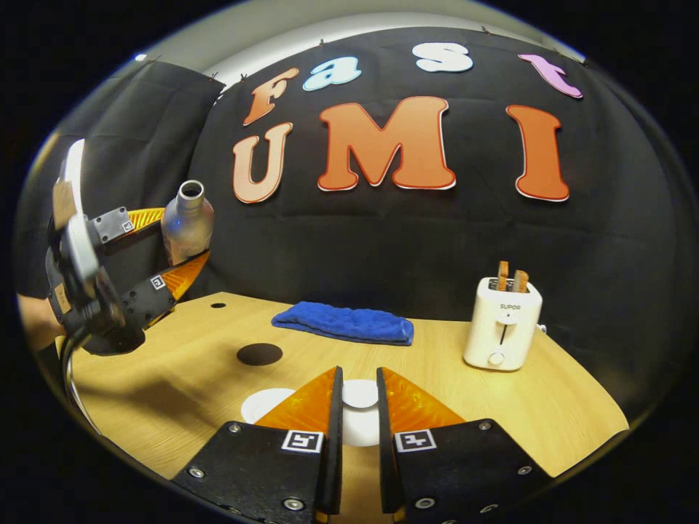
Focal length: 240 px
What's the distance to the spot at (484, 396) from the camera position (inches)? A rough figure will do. 10 in
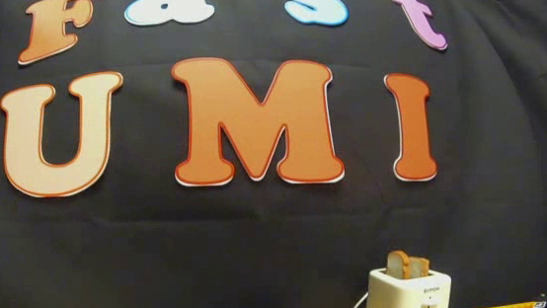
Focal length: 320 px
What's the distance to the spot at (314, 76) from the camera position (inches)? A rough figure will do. 27 in
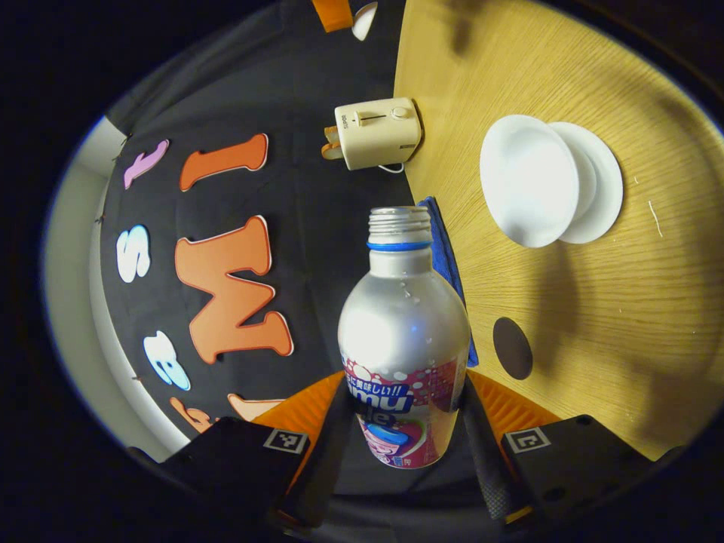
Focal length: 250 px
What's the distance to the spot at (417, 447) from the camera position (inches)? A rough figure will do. 4 in
